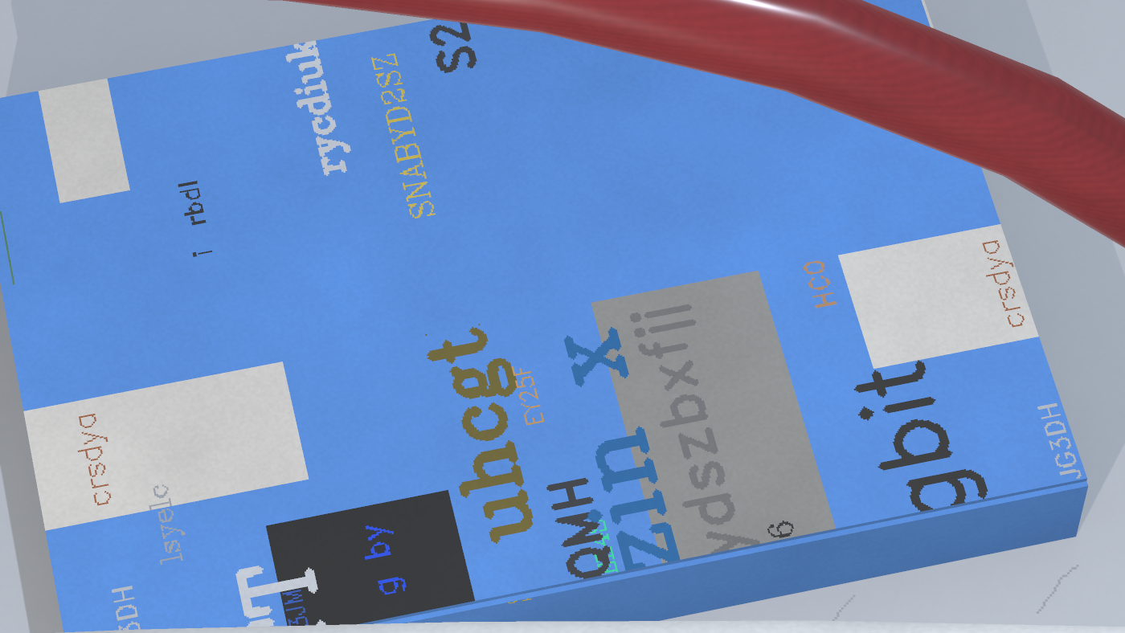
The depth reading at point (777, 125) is 72.7 centimeters.
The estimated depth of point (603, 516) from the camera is 68.4 centimeters.
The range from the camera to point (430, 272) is 70.9 centimeters.
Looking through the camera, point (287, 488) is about 68.6 centimeters away.
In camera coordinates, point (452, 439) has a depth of 69.1 centimeters.
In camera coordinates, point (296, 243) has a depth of 71.3 centimeters.
